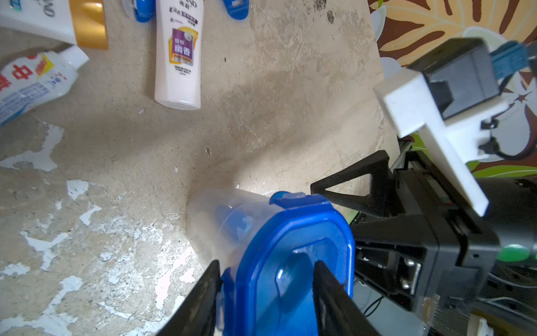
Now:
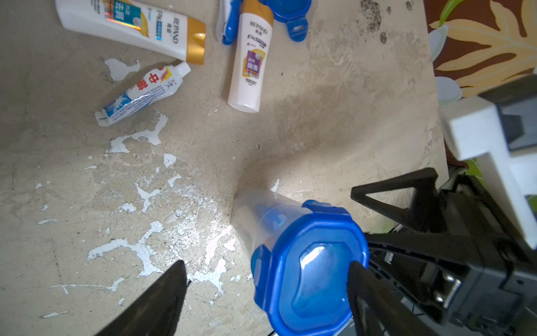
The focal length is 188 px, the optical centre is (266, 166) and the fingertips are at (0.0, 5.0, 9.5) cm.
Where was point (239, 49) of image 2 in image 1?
[160, 28]
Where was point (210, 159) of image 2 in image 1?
[143, 176]
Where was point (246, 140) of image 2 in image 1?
[190, 145]
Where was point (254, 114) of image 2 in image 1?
[196, 111]
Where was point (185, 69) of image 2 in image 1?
[79, 56]
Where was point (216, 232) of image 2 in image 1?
[166, 267]
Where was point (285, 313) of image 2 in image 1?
out of view
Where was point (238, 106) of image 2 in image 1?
[170, 103]
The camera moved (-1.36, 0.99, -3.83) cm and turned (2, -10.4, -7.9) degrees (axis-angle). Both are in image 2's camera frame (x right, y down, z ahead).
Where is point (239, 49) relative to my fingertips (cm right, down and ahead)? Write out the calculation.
Same point in image 1: (160, 28)
Lens distortion: small
With the camera's turn undone = (160, 28) rotated by (-2, 10.4, 7.9) degrees = (220, 37)
Disparity in x = 220 − 239 = -19 px
Pixels from centre = 220 − 266 = -46 px
Depth = (focal length × move right − pixels from centre × move ahead) ÷ disparity = (188 × (-1.36) − (-46) × (-3.83)) ÷ (-19) = (-255.68 − 176.18) ÷ (-19) = -431.86 ÷ (-19) = 22.7 cm
Right of the camera ≈ -3.3 cm
Down from the camera ≈ -13.1 cm
Offset = (right, down, depth) − fingertips = (-3.3, -13.1, 22.7) − (0.0, 5.0, 9.5) = (-3.3, -18.1, 13.2) cm
Between the fingers? no
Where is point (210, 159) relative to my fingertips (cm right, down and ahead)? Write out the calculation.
Same point in image 1: (143, 176)
Lens distortion: small
With the camera's turn undone = (143, 176) rotated by (-2, 10.4, 7.9) degrees = (186, 168)
Disparity in x = 186 − 210 = -24 px
Pixels from centre = 186 − 266 = -80 px
Depth = (focal length × move right − pixels from centre × move ahead) ÷ disparity = (188 × (-1.36) − (-80) × (-3.83)) ÷ (-24) = (-255.68 − 306.4) ÷ (-24) = -562.08 ÷ (-24) = 23.4 cm
Right of the camera = (x − centre x) × depth ÷ focal length = (210 − 266) × 23.4 ÷ 188 = -7.0 cm
Down from the camera = (y − centre y) × depth ÷ focal length = (159 − 166) × 23.4 ÷ 188 = -0.9 cm
Offset = (right, down, depth) − fingertips = (-7.0, -0.9, 23.4) − (0.0, 5.0, 9.5) = (-7.0, -5.9, 13.9) cm
Between the fingers? no
